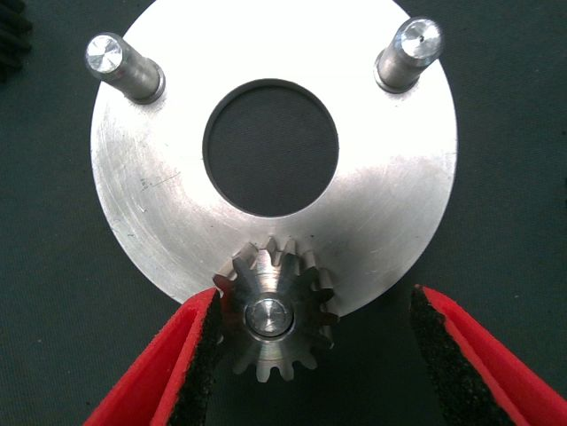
At which pixel can you see a small toothed steel gear, and how far away, in millimetres? -> (276, 320), 96 mm
Find a round silver carrier plate and give the pixel. -> (390, 213)
